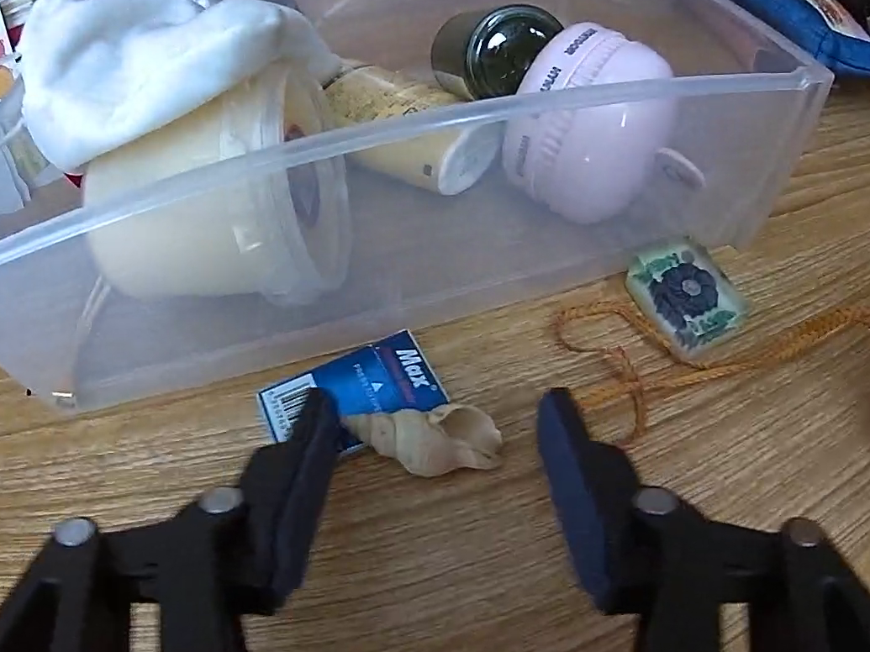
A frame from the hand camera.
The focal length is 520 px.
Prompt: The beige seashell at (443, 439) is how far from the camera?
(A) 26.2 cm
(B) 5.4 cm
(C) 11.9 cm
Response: (C)

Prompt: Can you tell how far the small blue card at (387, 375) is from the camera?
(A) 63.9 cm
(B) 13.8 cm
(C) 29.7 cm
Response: (B)

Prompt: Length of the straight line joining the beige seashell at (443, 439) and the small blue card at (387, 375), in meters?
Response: 0.027 m

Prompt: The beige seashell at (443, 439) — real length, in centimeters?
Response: 3.2 cm

